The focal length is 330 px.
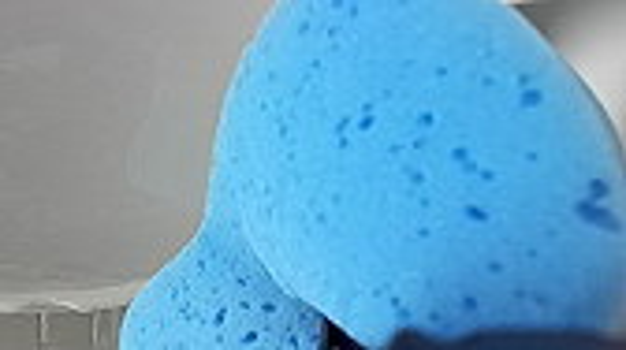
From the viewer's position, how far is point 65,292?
26.8 centimetres

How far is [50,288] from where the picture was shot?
0.266 meters

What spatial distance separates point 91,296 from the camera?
0.276 m

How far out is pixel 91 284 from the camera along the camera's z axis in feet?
0.927

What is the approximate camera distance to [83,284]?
11.00 inches
